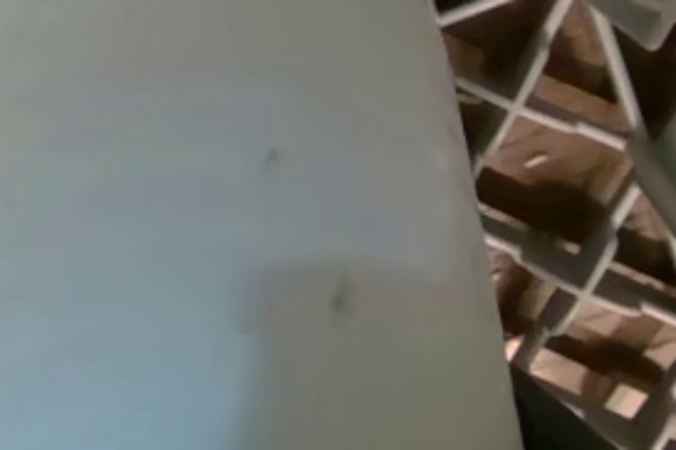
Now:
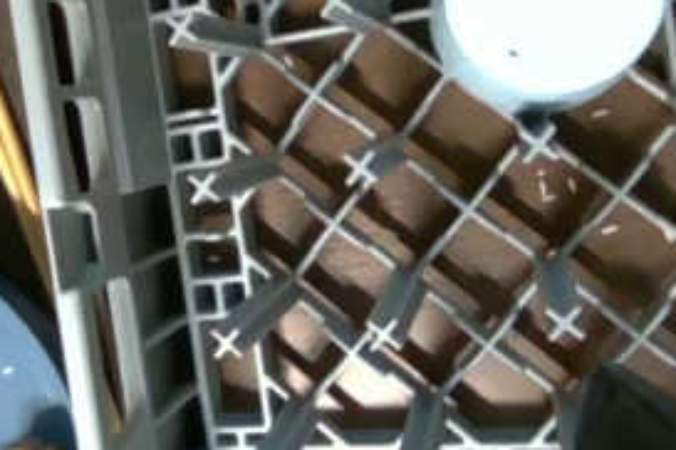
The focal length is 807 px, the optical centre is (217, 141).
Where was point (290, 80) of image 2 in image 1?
hidden
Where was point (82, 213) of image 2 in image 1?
out of view
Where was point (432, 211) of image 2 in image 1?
hidden
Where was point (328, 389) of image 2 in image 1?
out of view
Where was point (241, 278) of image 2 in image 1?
hidden
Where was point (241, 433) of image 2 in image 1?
out of view
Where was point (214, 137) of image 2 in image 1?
hidden
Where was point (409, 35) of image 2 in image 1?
hidden
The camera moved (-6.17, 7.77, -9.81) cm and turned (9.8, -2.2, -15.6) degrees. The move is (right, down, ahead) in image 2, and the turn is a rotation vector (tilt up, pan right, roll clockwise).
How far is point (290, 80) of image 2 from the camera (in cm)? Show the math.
Same point in image 1: hidden, so can't triangulate
Depth ≈ 33.3 cm
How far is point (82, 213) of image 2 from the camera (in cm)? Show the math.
Same point in image 1: out of view, so can't triangulate
Depth ≈ 29.6 cm
